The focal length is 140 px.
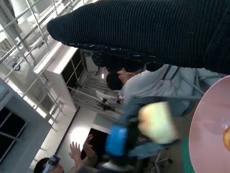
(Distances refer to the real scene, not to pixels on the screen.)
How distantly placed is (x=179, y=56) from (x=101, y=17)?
45 millimetres

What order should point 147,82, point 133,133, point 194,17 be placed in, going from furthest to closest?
point 147,82 > point 133,133 > point 194,17

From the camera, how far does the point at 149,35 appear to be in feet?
0.236

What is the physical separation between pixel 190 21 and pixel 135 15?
2.6 centimetres

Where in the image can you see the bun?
(156,122)

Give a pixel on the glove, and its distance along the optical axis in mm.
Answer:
(151, 32), 71 mm

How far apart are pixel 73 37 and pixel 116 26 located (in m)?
0.026

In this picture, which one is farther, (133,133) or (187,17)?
(133,133)

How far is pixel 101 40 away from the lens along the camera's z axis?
3.17 inches

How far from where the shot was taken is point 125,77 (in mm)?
1231

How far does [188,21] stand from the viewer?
6.5cm

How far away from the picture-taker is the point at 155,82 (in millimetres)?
1012

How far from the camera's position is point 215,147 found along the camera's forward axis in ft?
0.922

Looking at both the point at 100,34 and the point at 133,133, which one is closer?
the point at 100,34

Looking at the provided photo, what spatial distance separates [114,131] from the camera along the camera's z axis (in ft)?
0.583

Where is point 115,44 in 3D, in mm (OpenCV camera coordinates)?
(0, -23, 79)

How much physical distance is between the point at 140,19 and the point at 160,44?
0.62 inches

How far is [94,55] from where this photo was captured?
0.103 m

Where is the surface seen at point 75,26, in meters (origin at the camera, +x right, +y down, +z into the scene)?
(-0.022, -0.033, 0.081)
